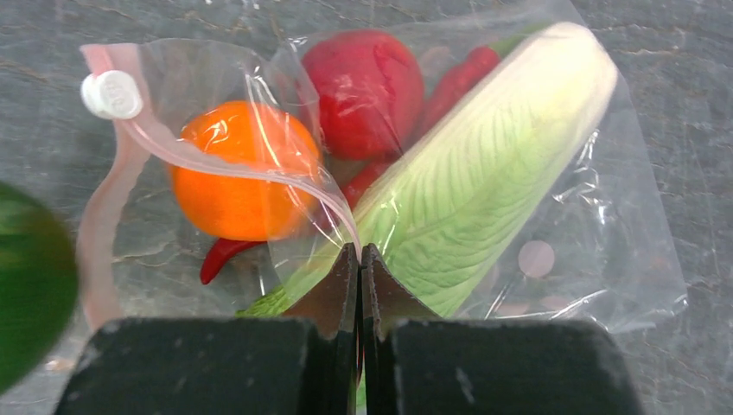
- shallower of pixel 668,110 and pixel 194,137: pixel 194,137
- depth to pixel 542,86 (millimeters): 214
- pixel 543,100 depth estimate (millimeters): 211
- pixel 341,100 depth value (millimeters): 199
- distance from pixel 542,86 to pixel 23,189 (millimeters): 311
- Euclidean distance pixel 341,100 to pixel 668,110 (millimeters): 285
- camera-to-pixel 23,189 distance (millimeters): 220
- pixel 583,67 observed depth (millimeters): 221
